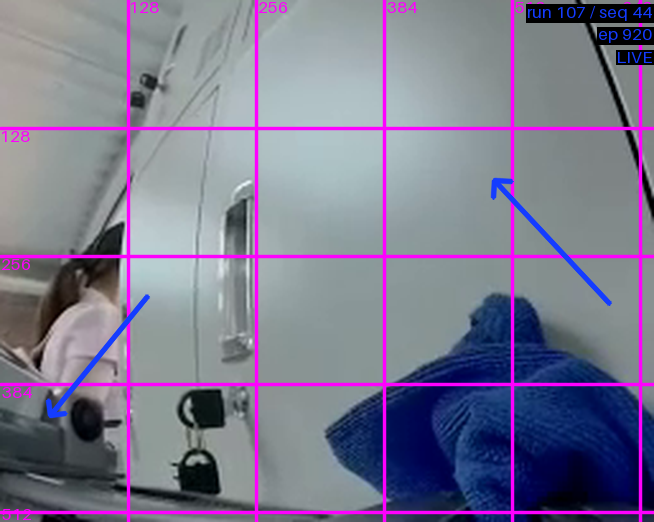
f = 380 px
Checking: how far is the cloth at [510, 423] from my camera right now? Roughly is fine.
9 cm
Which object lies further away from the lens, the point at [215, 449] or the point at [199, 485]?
the point at [215, 449]
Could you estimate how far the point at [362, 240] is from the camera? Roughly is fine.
17 cm
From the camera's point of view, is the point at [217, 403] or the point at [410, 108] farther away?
the point at [217, 403]
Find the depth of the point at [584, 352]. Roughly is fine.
9 cm
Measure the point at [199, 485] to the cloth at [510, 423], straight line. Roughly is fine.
17 cm
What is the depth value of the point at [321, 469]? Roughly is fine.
17 cm
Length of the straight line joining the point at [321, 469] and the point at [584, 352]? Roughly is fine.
13 cm
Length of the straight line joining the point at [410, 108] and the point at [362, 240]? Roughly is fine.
6 cm
